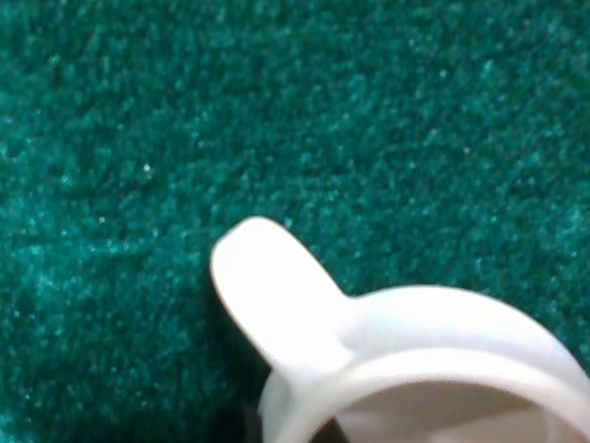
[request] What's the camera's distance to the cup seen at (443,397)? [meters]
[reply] 0.124
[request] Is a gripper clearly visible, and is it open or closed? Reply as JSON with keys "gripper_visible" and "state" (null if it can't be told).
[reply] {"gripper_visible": false, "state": null}
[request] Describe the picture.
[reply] A close-up shows part of a white, round, hollow object with a rounded tab sticking out, against a fuzzy green surface.
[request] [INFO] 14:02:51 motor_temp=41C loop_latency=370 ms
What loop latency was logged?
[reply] 370 ms
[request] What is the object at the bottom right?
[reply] a white cup-like object with a tab handle
